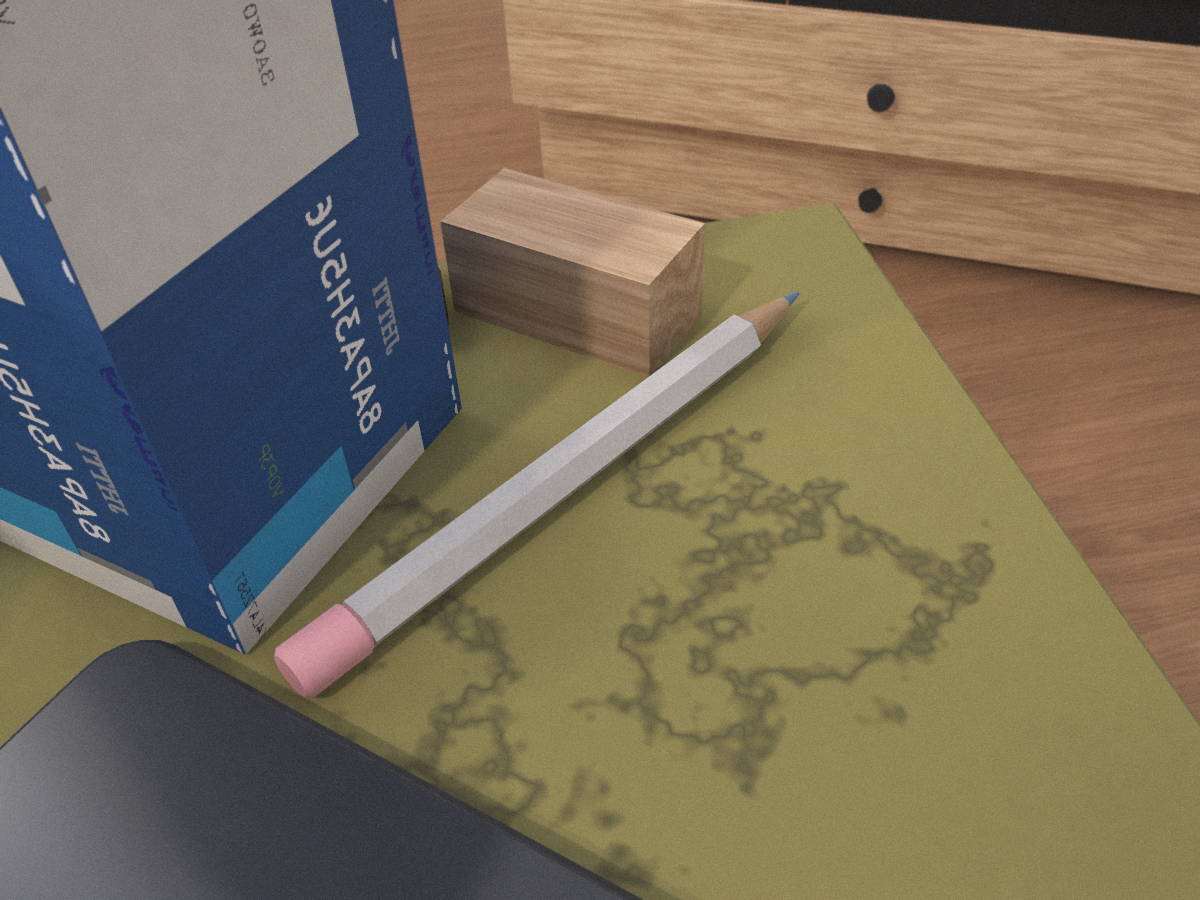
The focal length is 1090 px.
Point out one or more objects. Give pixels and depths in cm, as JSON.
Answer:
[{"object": "pencil", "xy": [515, 506], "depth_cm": 20.7}]

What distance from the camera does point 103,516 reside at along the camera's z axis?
7.26 inches

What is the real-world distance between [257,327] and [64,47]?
0.05 metres

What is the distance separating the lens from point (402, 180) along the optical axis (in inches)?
7.68

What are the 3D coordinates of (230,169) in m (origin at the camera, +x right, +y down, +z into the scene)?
(-0.053, -0.040, 0.157)

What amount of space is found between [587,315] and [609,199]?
30 millimetres

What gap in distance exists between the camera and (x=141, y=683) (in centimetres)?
18.3

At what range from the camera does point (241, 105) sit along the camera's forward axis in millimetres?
155

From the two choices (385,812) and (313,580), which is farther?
(313,580)

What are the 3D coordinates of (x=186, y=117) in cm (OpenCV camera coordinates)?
(-5.6, -4.5, 14.6)

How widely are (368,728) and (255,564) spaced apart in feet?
0.11

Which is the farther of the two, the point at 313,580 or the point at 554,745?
the point at 313,580

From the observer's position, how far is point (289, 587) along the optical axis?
20.1cm

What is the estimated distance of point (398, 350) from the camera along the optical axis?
0.21 meters

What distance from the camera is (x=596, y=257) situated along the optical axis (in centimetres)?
23.7

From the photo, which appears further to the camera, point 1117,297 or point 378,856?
point 1117,297

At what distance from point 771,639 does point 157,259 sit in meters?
0.12

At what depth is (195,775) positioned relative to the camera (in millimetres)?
170
